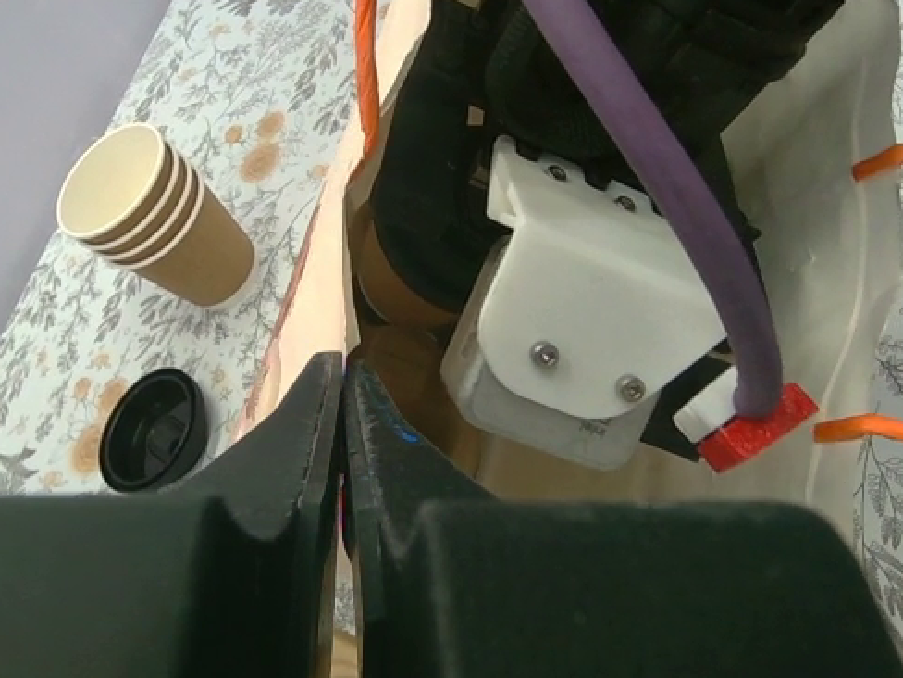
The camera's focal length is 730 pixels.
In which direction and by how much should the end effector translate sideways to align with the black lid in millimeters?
left by 137

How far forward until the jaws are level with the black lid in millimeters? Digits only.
169

